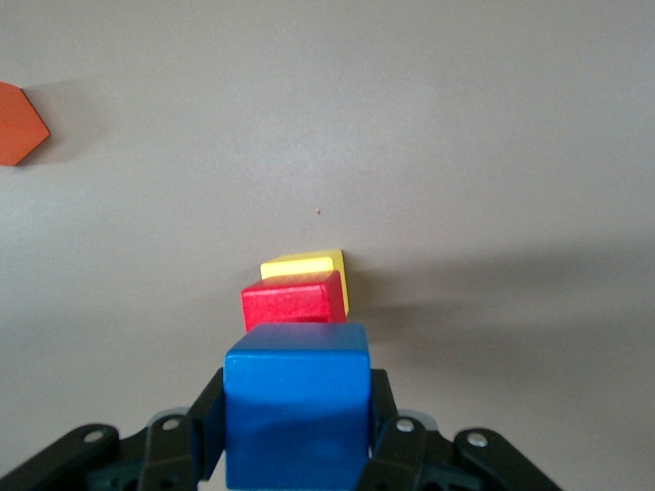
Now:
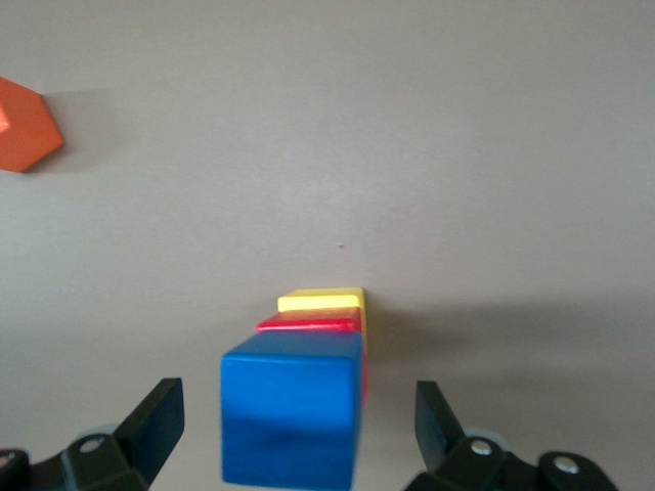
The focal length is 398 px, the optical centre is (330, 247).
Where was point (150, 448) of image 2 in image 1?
on the gripper
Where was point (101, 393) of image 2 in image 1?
[113, 363]
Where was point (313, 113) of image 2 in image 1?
[281, 85]
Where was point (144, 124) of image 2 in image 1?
[123, 109]
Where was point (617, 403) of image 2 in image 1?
[583, 339]
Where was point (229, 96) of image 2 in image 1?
[200, 75]
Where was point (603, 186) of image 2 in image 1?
[564, 134]
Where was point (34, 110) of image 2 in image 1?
[17, 105]
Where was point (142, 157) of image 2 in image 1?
[125, 141]
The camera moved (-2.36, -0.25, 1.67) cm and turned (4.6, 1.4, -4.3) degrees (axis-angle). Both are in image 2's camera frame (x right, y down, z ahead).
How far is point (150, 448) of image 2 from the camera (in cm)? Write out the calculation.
Match in image 1: it moves with the camera, so can't triangulate
Depth ≈ 12.1 cm
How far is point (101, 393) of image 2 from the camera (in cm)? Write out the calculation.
Match in image 1: (113, 363)
Lens distortion: small
Corrected for the turn = (113, 363) rotated by (-4.6, -1.4, 4.3) degrees = (85, 383)
Disparity in x = 85 − 101 = -16 px
Pixels from centre = 85 − 330 = -245 px
Depth = (focal length × move right − pixels from centre × move ahead) / disparity = (398 × (-2.36) − (-245) × 1.67) / (-16) = (-939.28 − (-409.15)) / (-16) = -530.13 / (-16) = 33.1 cm
